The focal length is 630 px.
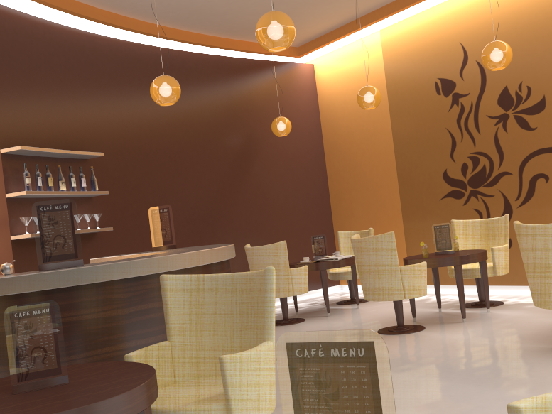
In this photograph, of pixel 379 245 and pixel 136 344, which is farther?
pixel 379 245

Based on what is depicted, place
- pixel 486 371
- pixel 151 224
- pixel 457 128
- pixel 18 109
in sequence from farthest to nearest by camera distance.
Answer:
pixel 457 128
pixel 18 109
pixel 151 224
pixel 486 371

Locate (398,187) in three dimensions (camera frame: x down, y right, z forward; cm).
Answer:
(-28, 180, 928)

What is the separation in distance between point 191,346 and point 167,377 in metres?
0.20

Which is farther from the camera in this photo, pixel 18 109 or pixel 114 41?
pixel 114 41

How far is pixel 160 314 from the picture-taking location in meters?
3.89

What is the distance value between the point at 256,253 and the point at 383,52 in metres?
3.81

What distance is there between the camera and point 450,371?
14.9ft

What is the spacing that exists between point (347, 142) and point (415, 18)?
7.07ft

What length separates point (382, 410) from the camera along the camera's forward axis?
1.03 m

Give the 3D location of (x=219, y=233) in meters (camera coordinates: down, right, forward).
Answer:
(0.38, -0.81, 8.99)

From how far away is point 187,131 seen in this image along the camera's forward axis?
28.8 feet

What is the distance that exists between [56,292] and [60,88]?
13.8ft

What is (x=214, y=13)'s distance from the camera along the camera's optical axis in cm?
812

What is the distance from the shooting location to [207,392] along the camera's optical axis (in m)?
2.93

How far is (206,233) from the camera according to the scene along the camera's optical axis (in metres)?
8.83

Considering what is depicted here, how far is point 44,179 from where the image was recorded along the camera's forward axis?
6.75 metres

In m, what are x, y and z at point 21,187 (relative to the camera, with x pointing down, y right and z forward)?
(-0.20, -2.61, 6.43)

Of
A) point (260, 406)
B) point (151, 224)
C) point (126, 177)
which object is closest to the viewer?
point (260, 406)

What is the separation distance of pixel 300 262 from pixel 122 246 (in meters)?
2.24

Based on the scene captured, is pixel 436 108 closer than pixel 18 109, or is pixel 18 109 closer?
pixel 18 109

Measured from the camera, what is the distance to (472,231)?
7.68 metres

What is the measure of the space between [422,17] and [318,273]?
13.6ft
